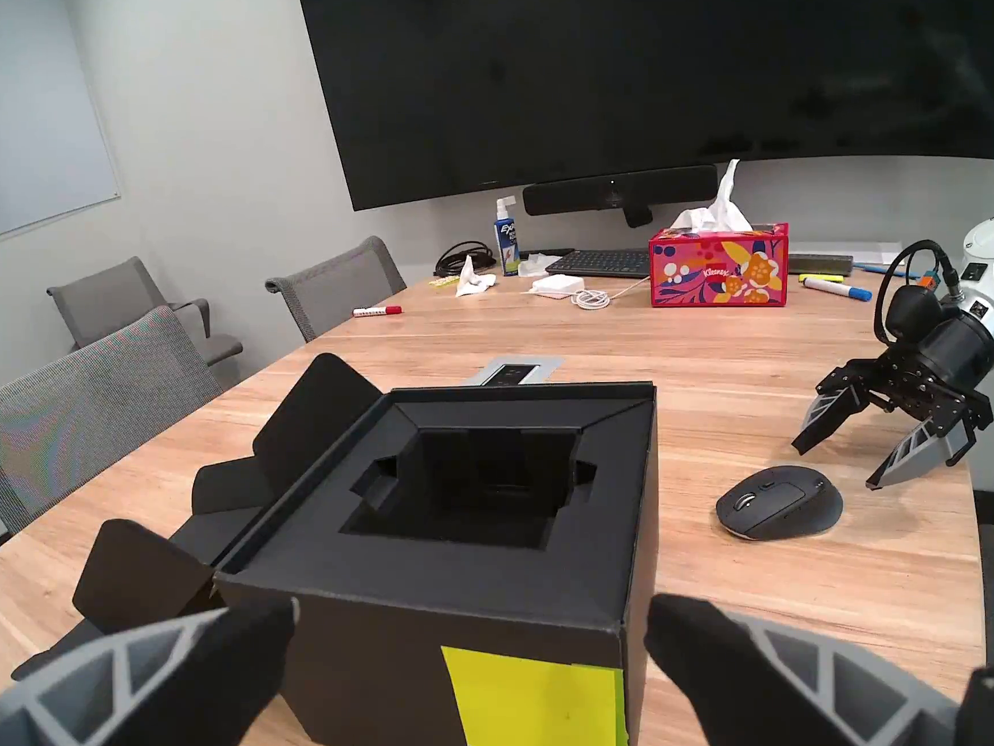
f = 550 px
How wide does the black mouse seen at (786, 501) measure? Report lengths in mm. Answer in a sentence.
Side to side, the width of the black mouse seen at (786, 501) is about 60 millimeters.
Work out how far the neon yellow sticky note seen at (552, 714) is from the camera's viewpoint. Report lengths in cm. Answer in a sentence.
In camera coordinates, the neon yellow sticky note seen at (552, 714) has a depth of 24.5 centimeters.
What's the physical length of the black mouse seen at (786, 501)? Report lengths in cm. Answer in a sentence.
The estimate for the length of the black mouse seen at (786, 501) is 10.4 centimeters.
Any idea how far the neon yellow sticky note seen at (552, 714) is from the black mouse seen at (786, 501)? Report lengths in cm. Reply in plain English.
Straight-line distance, the neon yellow sticky note seen at (552, 714) to the black mouse seen at (786, 501): 29.3 centimeters.
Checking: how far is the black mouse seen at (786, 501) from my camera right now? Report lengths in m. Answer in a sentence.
From the lens, the black mouse seen at (786, 501) is about 0.429 meters away.
